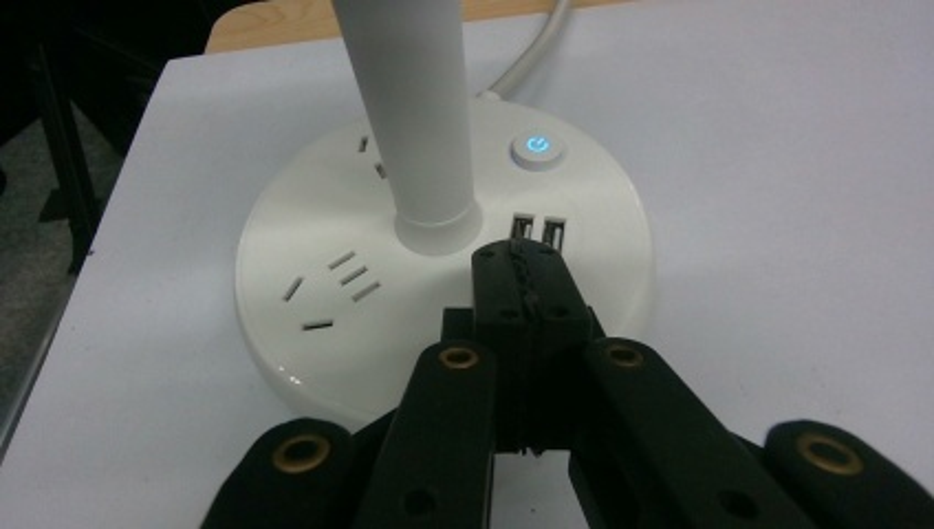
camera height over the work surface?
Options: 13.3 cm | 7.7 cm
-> 13.3 cm
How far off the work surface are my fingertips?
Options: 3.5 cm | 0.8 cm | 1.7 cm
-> 3.5 cm
